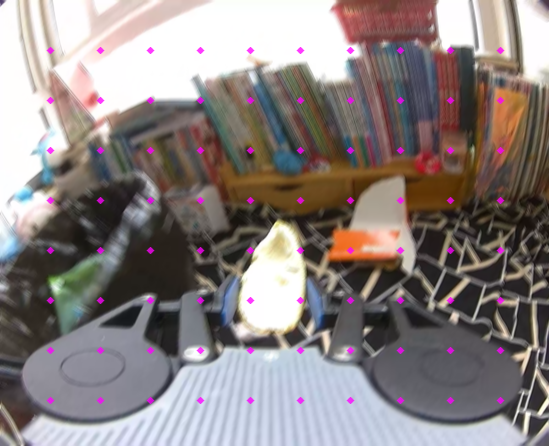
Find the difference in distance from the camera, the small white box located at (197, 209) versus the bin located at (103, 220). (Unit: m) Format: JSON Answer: {"estimate_m": 0.202}
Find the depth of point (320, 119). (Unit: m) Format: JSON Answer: {"estimate_m": 0.461}
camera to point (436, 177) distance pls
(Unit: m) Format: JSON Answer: {"estimate_m": 0.403}
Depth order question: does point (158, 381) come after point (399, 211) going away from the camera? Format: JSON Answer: {"estimate": false}
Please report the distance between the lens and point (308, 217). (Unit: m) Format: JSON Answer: {"estimate_m": 0.491}
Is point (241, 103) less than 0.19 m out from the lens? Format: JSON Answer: {"estimate": false}
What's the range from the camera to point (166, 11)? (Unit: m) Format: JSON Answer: {"estimate_m": 0.435}
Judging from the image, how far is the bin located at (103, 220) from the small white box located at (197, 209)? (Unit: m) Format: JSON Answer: {"estimate_m": 0.221}
